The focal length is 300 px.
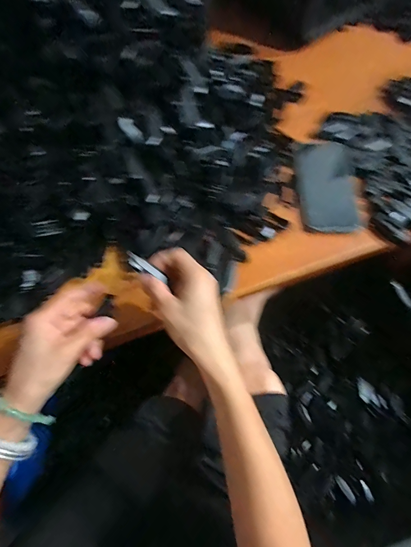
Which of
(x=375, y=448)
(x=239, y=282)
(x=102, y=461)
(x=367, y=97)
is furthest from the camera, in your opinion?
(x=375, y=448)

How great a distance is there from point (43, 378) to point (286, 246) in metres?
0.320

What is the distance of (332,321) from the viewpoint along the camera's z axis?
74.7cm

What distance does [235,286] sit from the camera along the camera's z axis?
1.250 ft

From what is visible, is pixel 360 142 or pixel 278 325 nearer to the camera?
pixel 360 142

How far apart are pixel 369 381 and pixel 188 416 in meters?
0.453

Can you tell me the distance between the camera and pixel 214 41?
1.813 ft

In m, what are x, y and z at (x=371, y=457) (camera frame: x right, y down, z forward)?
(0.364, 0.405, 0.668)

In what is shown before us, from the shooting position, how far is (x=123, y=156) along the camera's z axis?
1.224 ft

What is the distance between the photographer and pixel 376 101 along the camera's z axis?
21.20 inches

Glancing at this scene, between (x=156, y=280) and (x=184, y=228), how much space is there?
0.364ft

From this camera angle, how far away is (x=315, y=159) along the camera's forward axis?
0.473 metres

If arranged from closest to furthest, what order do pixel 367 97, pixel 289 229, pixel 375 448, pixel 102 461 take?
pixel 289 229 → pixel 102 461 → pixel 367 97 → pixel 375 448

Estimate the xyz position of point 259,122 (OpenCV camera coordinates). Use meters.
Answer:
(0.086, -0.240, 0.480)

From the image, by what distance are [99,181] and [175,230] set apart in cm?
10.9

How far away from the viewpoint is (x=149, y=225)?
15.26 inches

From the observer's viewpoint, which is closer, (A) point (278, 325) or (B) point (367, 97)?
(B) point (367, 97)

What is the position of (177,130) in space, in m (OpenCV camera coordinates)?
(-0.035, -0.183, 0.389)

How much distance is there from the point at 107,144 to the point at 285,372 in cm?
60.9

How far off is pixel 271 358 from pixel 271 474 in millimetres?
479

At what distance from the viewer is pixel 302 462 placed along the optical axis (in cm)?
67.7

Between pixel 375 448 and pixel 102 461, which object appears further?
pixel 375 448

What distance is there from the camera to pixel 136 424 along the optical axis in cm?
49.9
